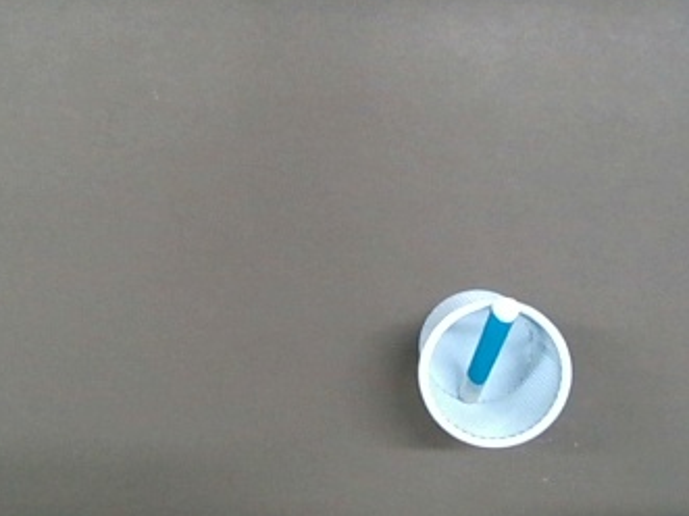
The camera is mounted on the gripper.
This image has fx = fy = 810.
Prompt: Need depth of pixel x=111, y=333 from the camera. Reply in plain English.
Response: Approximately 577 millimeters.

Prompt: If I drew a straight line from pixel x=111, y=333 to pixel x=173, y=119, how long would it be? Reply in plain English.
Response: That's roughly 160 millimeters.

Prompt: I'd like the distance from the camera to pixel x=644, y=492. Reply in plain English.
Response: Its depth is about 575 millimeters.

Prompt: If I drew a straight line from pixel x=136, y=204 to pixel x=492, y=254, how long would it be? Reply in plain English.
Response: About 254 millimeters.

